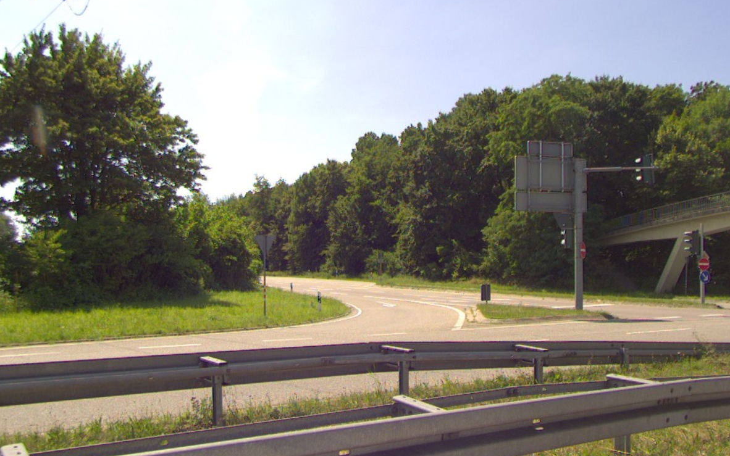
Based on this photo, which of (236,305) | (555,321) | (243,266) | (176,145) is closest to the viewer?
(555,321)

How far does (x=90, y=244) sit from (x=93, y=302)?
2.48 m

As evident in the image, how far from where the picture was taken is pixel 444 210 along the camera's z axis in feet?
221

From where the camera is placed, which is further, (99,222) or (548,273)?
(548,273)

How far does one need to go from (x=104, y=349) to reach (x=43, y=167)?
48.9 feet

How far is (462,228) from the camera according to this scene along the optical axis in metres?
67.0

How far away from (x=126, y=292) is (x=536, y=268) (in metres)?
40.4

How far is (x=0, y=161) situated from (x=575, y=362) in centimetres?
2615

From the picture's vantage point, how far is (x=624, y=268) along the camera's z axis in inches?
2212

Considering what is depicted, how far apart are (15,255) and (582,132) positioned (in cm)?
4995

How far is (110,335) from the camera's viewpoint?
14330mm

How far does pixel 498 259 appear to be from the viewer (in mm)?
58827

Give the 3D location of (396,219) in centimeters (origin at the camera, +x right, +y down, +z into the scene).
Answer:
(392, -100, 7998)

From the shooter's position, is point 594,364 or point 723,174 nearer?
point 594,364

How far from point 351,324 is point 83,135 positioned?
13848 millimetres

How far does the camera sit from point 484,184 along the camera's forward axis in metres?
64.8

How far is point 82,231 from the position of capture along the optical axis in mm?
21659

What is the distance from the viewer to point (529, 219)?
5481cm

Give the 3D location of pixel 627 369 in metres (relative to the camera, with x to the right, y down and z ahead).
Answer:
(3.32, 1.74, 8.01)

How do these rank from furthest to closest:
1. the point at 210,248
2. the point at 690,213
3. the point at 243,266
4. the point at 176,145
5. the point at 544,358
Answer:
1. the point at 690,213
2. the point at 243,266
3. the point at 210,248
4. the point at 176,145
5. the point at 544,358

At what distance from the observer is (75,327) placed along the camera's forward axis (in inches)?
580

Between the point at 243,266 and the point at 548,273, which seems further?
the point at 548,273

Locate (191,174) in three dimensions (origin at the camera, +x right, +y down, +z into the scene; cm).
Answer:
(-910, -265, 3125)
